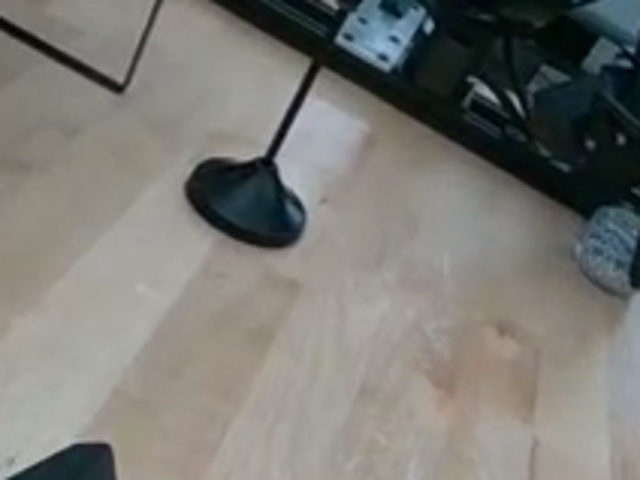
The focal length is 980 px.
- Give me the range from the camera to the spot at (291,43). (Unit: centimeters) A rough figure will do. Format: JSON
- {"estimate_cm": 75}
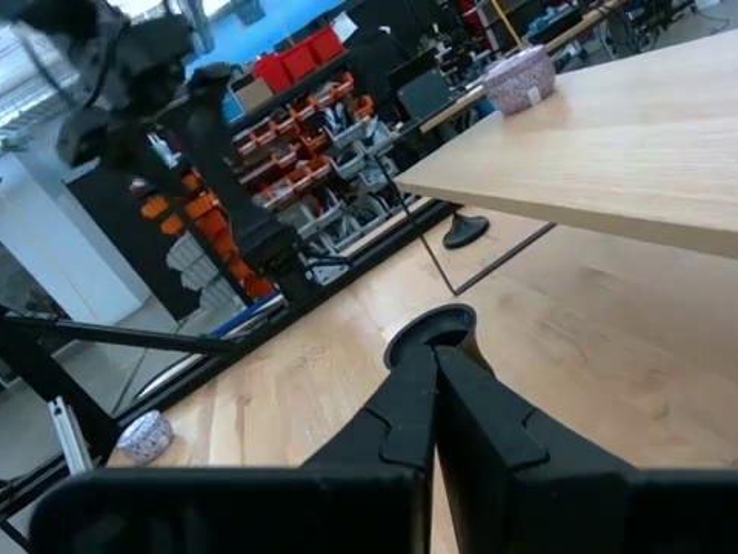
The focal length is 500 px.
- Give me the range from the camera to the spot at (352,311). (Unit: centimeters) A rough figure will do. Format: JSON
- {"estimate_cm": 68}
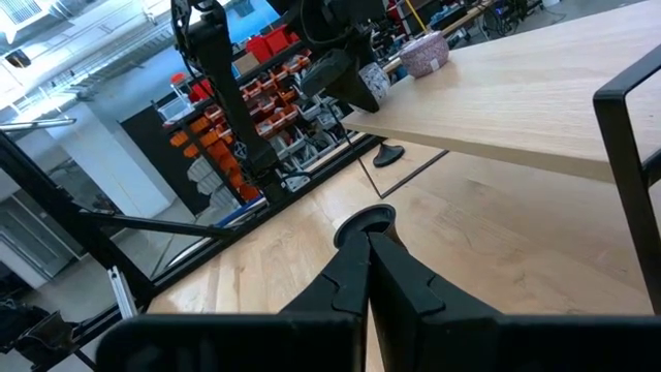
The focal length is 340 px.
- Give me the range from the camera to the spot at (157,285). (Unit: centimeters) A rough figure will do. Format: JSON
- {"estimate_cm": 75}
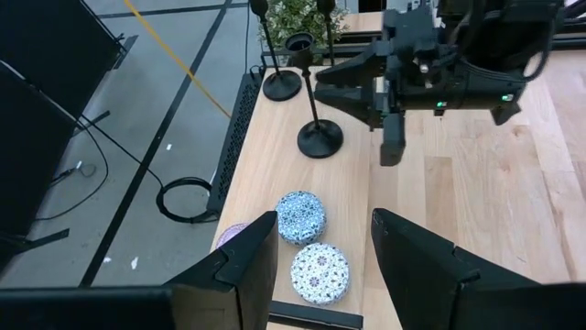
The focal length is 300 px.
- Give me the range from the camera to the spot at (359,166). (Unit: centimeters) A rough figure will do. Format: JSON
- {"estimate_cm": 41}
